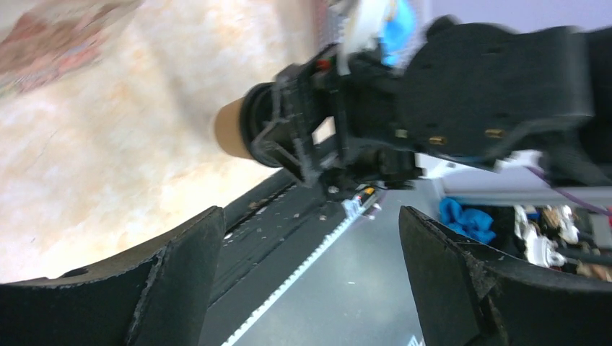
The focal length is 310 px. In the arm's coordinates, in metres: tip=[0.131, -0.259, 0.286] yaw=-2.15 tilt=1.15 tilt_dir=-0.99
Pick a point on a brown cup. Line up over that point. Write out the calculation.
Brown cup: at (232, 131)
Going straight down, the gripper lands at: (145, 211)
Offset right in the picture ≈ 0.051 m
Offset up in the picture ≈ 0.083 m
Picture right, in the arm's axes = (cos(yaw), sin(yaw)) = (cos(-2.15), sin(-2.15)) = (-0.547, -0.837)
Picture up, in the arm's axes = (-sin(yaw), cos(yaw)) = (0.837, -0.547)
Move = offset right × picture right + offset up × picture up = 0.051 × (-0.547, -0.837) + 0.083 × (0.837, -0.547) = (0.042, -0.088) m
Target = tip + move = (0.131, -0.259) + (0.042, -0.088) = (0.173, -0.347) m
Distance to move = √(0.042² + (-0.088)²) = 0.098 m
Lined up before the move (within 0.02 m)? 0.098 ≥ 0.02, so no
